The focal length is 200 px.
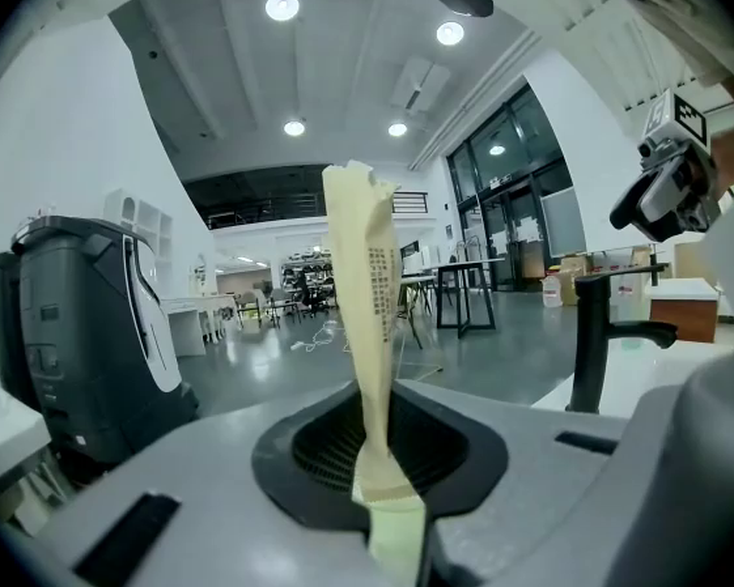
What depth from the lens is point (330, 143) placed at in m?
5.48

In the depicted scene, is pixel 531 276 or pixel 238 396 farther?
pixel 531 276

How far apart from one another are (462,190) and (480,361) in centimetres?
606.4

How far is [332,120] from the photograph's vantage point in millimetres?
4926

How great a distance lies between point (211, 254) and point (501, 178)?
22.345ft

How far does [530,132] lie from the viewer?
2801 mm

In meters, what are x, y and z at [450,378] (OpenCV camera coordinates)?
(0.538, 0.556, 1.174)

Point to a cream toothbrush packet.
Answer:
(367, 303)

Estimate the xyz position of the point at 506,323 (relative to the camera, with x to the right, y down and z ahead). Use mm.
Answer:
(1652, 370, 2044)

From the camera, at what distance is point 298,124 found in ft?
13.01

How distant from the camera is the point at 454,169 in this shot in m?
5.47

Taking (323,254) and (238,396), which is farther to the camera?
(323,254)

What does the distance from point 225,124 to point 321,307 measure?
6710mm

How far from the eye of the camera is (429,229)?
691.9cm

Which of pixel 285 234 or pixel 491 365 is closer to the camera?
pixel 491 365

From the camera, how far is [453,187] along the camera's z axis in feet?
18.32

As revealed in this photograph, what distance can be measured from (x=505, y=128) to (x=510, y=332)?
5051 millimetres

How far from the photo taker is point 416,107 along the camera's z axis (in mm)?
3993
